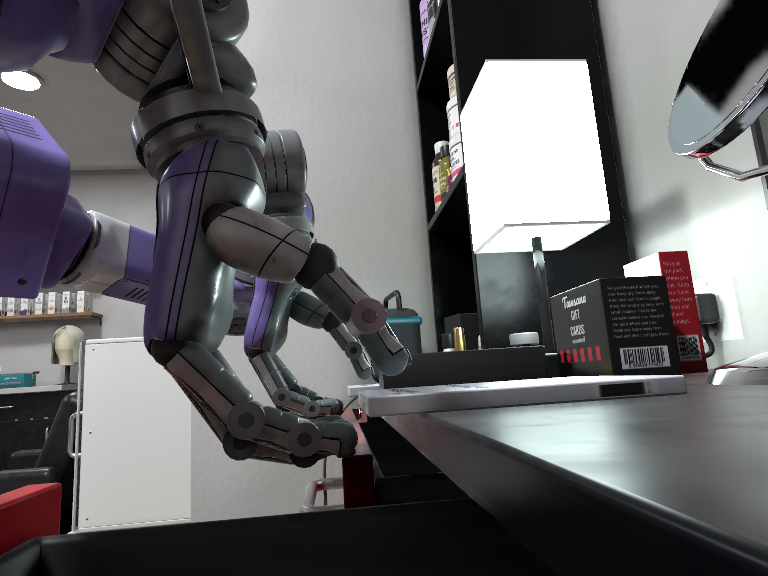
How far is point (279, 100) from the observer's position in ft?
3.62

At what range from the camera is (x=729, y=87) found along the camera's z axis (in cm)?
28.0

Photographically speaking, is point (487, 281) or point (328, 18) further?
point (328, 18)

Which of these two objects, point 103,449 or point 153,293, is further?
point 103,449

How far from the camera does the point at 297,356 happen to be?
100.9cm

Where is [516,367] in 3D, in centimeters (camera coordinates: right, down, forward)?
(9.6, 5.7, 35.9)

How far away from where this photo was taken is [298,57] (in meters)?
1.13

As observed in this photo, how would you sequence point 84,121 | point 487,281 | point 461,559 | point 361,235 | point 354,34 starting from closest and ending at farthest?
point 461,559, point 487,281, point 361,235, point 354,34, point 84,121

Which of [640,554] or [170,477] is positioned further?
[170,477]

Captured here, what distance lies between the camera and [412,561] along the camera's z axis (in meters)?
0.21

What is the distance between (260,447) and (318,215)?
87.4 cm

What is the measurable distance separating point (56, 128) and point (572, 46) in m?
3.30

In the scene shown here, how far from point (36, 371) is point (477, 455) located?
385.3 cm

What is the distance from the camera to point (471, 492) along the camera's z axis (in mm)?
129

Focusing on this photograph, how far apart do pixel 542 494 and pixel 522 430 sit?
0.04 metres

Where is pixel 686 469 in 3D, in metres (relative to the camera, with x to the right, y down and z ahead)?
(0.043, 0.026, 0.071)

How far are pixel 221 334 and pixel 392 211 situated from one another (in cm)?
85.4

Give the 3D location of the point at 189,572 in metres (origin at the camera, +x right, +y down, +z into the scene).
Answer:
(-0.079, 0.115, 0.202)

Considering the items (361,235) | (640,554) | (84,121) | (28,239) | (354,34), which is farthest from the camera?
(84,121)

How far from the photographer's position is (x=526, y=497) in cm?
9.0

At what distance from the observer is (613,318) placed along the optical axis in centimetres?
41.5

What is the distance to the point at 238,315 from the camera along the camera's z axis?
2.199 ft

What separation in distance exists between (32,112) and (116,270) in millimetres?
3070
